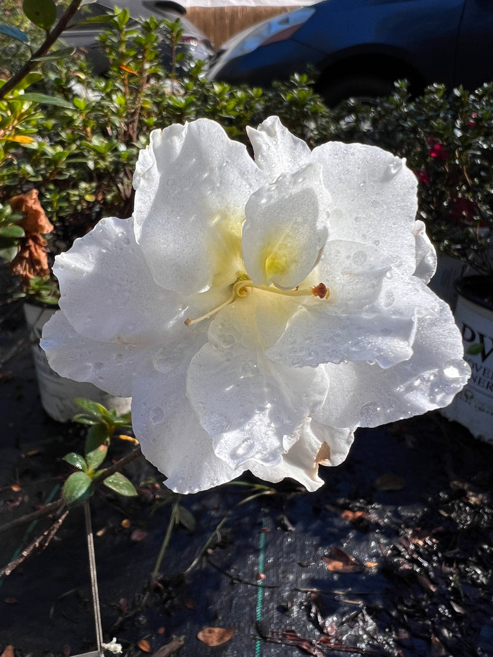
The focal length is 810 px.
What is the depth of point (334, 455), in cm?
16.2
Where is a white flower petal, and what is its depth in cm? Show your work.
Location: (248, 391)
Edges: (218, 315), (276, 462)
Apparent size = √((276 − 218)² + (462 − 315)²) = 158 px
Real size ≈ 3.0 cm
Distance = focal length × real size ÷ apparent size = 810 × 3.0 ÷ 158 = 15.4 cm
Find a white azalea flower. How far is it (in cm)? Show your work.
Location: (259, 304)
Edges: (45, 327), (436, 298)
Apparent size = √((436 − 45)² + (327 − 298)²) = 392 px
Real size ≈ 7.4 cm
Distance = focal length × real size ÷ apparent size = 810 × 7.4 ÷ 392 = 15.3 cm
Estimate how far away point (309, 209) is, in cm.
14.9
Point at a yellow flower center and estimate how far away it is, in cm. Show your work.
Location: (250, 285)
Edges: (185, 320), (324, 284)
Apparent size = √((324 − 185)² + (320 − 284)²) = 144 px
Real size ≈ 2.8 cm
Distance = focal length × real size ÷ apparent size = 810 × 2.8 ÷ 144 = 15.8 cm
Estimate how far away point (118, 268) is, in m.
0.150
